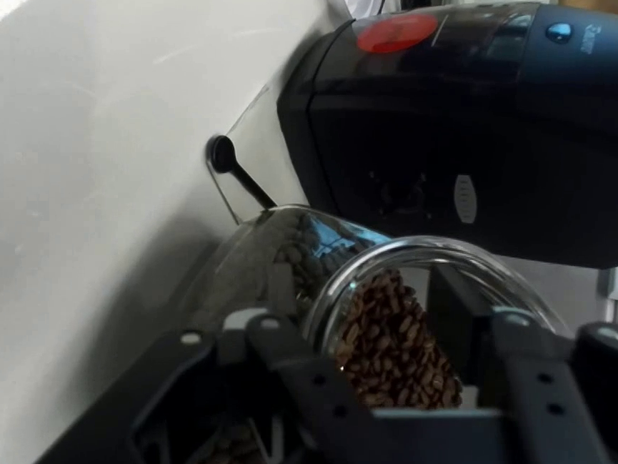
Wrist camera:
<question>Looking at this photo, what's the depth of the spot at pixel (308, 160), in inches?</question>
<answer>Around 14.4 inches</answer>
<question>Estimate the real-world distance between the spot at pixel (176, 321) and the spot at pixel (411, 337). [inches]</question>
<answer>Around 5.3 inches</answer>
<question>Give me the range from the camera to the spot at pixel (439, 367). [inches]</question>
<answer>Around 13.0 inches</answer>
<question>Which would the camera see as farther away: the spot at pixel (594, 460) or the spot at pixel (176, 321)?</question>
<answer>The spot at pixel (176, 321)</answer>
